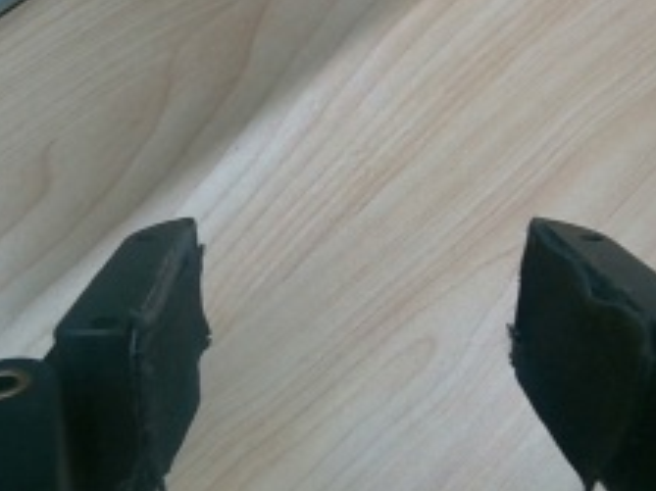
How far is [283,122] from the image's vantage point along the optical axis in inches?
8.78

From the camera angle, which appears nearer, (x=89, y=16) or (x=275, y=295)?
(x=275, y=295)

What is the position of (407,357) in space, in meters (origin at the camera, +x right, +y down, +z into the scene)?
(0.026, 0.036, 0.205)

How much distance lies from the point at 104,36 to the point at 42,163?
0.165ft

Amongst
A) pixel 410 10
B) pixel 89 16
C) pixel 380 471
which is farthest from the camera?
pixel 410 10

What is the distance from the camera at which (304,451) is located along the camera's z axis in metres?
0.191

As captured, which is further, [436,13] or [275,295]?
[436,13]

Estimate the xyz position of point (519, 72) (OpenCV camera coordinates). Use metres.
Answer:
(0.072, -0.065, 0.244)

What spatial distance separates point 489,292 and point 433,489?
6.7 centimetres

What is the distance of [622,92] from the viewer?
0.248 m

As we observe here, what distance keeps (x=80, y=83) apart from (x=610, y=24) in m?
0.201

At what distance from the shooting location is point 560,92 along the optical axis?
0.244 metres

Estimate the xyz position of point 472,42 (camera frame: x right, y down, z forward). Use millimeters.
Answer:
(54, -76, 245)

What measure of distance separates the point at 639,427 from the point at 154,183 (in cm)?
16.7

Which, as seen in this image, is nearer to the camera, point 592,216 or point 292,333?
point 292,333

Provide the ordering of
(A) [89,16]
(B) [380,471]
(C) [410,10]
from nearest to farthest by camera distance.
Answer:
(B) [380,471]
(A) [89,16]
(C) [410,10]

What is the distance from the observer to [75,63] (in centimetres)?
21.8

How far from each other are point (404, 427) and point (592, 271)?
11.9 cm

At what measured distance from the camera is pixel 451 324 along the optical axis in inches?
8.27

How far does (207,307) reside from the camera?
7.87 inches

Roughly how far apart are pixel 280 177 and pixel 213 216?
0.026 meters

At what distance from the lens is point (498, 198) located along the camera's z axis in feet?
0.744

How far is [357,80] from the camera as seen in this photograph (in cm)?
23.2
